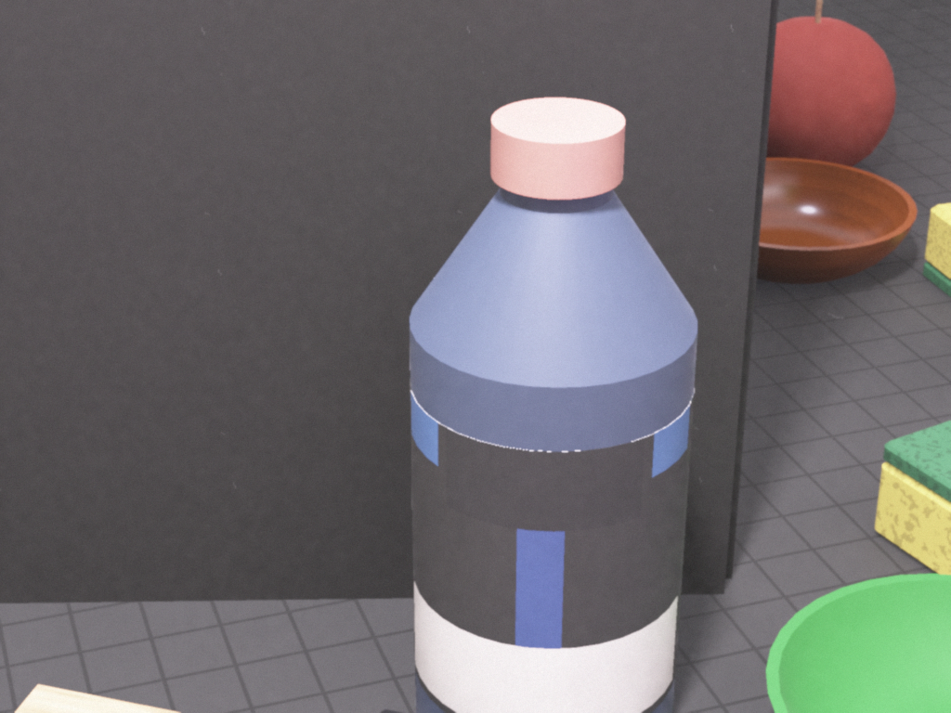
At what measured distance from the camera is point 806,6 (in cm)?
105.8

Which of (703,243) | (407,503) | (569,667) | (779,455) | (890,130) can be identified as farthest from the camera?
(890,130)

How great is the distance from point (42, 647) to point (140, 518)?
0.044 metres

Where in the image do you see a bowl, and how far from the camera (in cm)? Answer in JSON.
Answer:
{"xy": [827, 219], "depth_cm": 75.3}

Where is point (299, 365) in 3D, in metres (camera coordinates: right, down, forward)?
(-0.047, 0.002, 0.486)

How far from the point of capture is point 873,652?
479mm

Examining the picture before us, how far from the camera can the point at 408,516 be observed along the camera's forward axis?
0.509 m

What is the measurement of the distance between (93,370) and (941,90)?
57.3 cm

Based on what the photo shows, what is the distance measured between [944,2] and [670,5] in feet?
2.215

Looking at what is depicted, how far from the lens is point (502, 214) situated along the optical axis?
405 mm

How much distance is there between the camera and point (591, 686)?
43.5 centimetres

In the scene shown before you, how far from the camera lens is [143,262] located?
18.53 inches

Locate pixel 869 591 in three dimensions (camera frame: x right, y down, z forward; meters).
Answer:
(0.105, 0.063, 0.482)

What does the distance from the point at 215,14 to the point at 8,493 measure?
0.498ft

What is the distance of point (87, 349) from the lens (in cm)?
48.2

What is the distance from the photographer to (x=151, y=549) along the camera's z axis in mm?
511

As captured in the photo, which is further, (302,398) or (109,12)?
(302,398)

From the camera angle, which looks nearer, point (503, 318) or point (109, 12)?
point (503, 318)
